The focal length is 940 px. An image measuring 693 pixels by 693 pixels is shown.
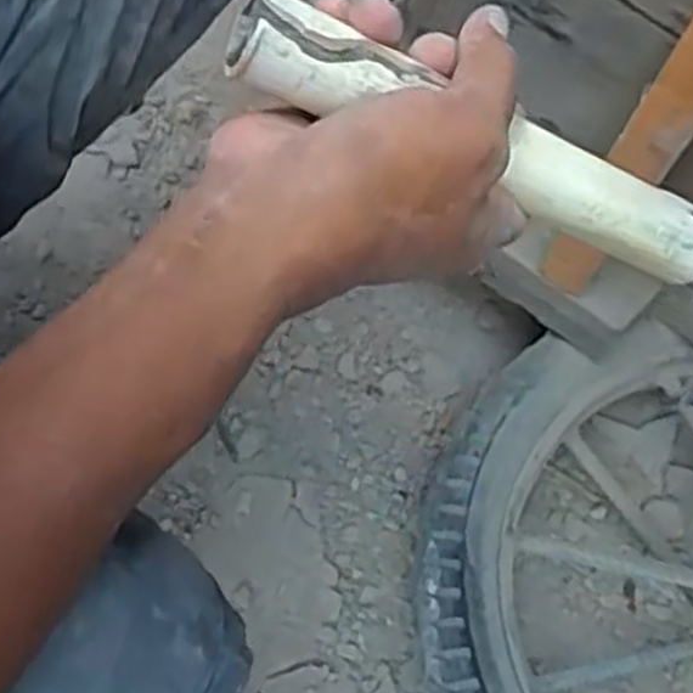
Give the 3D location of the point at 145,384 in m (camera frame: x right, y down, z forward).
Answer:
(-0.059, 0.011, 0.266)

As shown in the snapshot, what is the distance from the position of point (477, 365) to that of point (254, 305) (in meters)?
0.618

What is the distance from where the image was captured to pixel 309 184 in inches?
10.69

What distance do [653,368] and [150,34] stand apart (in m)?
0.510

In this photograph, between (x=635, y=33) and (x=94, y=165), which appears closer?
(x=635, y=33)

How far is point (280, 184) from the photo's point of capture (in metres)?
0.273

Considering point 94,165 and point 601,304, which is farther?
point 94,165

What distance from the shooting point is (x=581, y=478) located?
2.763 feet

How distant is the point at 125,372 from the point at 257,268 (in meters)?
0.048

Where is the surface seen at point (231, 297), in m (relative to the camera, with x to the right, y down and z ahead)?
(-0.034, -0.013, 0.268)

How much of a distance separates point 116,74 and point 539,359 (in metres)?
0.416

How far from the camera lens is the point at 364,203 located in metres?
0.271

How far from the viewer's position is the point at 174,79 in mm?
965

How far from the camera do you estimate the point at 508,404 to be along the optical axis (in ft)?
2.422

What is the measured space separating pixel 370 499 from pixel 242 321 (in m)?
0.549

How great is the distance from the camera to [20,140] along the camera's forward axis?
1.577 ft

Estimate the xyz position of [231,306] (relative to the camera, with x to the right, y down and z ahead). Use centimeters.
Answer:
(-3.4, -1.1, 26.9)

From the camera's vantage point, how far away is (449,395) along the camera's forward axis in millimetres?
858

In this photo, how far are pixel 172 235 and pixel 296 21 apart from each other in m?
0.076

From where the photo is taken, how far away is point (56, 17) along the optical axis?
0.456 metres
